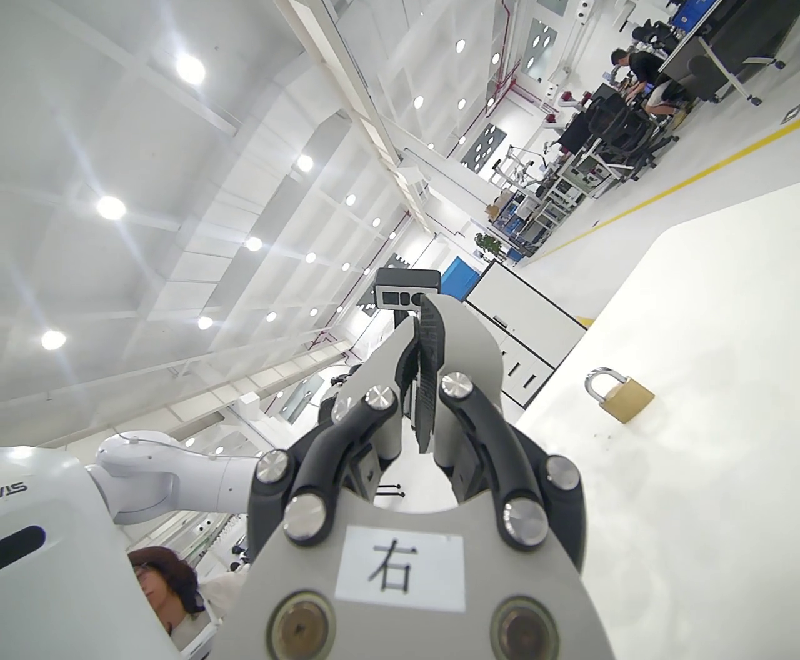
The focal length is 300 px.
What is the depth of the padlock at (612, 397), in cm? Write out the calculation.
Real span: about 4.2 cm
Opposite edges: (604, 409), (627, 377)
Span in the image = sqrt((627 - 604)^2 + (409 - 377)^2) = 39 px
Depth = focal length * real span / span in the image = 300 * 4.2 / 39 = 32.3 cm
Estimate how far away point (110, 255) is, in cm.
249.7
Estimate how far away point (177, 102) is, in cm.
219.4
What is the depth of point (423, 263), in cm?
641.3
